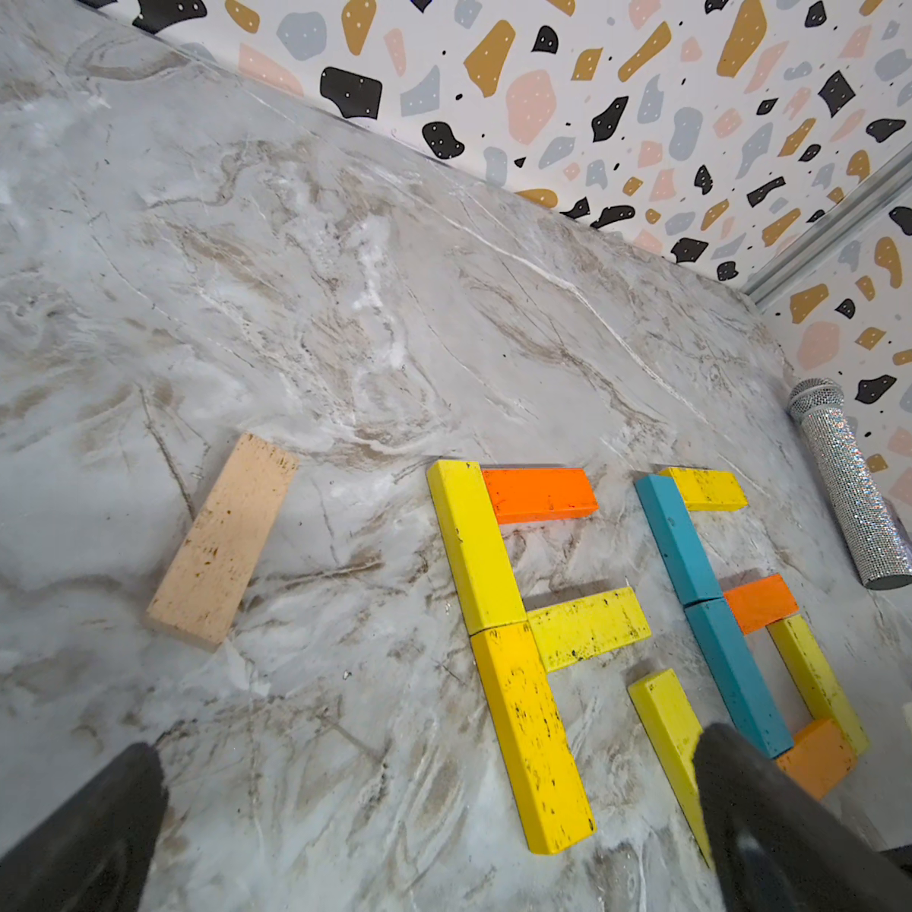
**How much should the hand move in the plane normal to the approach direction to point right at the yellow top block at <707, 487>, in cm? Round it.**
right by 24 cm; down by 11 cm

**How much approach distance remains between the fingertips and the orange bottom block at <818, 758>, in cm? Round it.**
15 cm

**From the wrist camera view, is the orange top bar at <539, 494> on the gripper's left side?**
no

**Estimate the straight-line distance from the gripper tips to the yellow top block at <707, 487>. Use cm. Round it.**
40 cm

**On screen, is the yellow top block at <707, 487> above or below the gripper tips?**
above

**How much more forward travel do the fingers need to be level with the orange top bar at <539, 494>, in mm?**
213 mm

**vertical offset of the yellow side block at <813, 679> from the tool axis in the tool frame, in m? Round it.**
down by 0.20 m

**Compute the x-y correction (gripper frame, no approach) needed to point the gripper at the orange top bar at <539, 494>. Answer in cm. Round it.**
right by 8 cm; down by 6 cm

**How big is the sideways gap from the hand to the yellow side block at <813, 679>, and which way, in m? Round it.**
right by 0.29 m

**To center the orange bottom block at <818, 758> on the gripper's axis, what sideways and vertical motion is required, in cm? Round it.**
right by 26 cm; down by 21 cm

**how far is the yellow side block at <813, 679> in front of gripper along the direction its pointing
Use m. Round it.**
0.20 m

